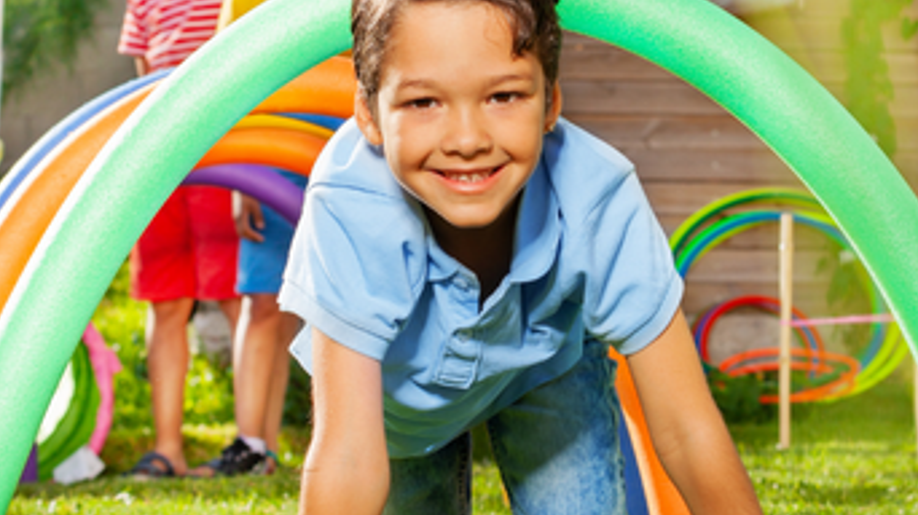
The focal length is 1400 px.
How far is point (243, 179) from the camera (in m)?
3.84
